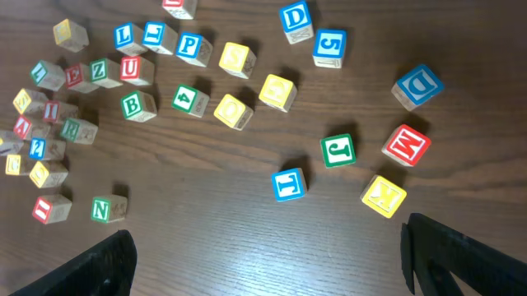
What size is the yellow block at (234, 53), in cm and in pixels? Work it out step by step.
Physical span ~ 3.0 cm
Endpoints: (229, 69), (238, 44)
Span in the image = sqrt((238 - 229)**2 + (69 - 44)**2) = 27 px
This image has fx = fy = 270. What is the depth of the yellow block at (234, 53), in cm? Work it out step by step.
Distance from the camera = focal length * physical span / span in the image = 270 * 3.0 / 27 = 30.0 cm
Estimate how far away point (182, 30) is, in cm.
36.5
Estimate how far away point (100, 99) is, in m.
0.398
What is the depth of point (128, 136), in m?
0.379
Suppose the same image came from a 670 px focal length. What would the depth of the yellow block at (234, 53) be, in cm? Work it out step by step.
Distance from the camera = focal length * physical span / span in the image = 670 * 3.0 / 27 = 74.4 cm
